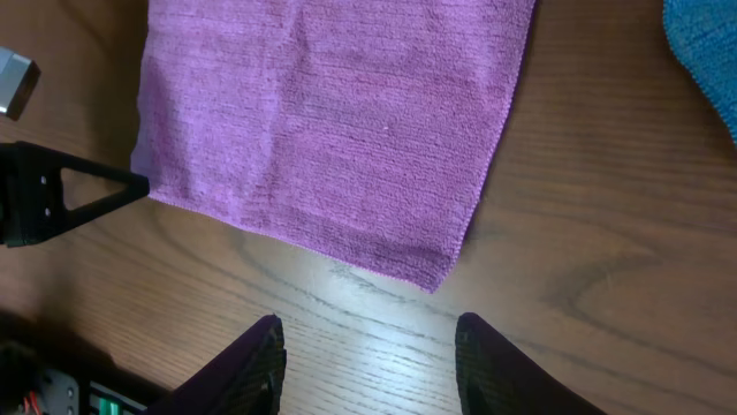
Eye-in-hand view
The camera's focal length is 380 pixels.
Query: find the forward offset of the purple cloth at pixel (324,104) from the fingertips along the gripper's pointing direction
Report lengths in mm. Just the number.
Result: 190
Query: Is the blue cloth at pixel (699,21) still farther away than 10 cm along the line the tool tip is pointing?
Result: yes
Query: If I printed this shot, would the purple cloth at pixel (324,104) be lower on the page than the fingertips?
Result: no
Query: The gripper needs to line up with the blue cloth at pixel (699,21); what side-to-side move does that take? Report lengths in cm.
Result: 15.7 to the right
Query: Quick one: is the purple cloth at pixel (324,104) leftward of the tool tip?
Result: yes
